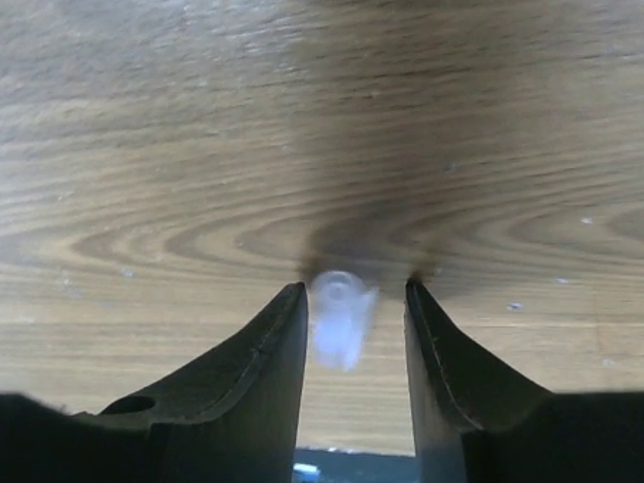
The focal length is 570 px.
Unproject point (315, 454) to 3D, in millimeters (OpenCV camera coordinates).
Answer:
(-3, 116, 311)

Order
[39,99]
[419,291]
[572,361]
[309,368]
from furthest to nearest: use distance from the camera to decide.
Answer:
[309,368] > [572,361] > [419,291] > [39,99]

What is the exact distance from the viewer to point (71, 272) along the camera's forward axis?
176mm

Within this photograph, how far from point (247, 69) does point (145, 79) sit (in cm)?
2.0

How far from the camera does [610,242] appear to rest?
115 mm

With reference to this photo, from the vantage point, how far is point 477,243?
0.411 ft

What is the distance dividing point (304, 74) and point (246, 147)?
24 millimetres

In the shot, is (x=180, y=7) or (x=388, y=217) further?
(x=388, y=217)

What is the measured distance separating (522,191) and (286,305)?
0.057m

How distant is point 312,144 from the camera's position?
4.30 inches

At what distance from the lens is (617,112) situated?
88mm

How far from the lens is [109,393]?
0.279 meters

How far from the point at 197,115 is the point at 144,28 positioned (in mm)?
19

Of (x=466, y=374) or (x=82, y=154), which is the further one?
(x=82, y=154)

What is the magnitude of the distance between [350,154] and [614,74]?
0.161ft

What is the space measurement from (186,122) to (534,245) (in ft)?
0.255

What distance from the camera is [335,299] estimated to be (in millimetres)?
154

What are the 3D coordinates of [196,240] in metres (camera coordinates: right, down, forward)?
(-0.032, 0.000, 0.147)

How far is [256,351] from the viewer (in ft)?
0.331

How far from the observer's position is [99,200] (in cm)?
14.0

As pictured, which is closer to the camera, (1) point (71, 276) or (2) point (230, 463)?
(2) point (230, 463)

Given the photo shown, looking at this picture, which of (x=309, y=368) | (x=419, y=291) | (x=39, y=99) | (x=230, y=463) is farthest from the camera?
(x=309, y=368)

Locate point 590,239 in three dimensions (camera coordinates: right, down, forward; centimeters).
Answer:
(5.7, 0.0, 11.6)
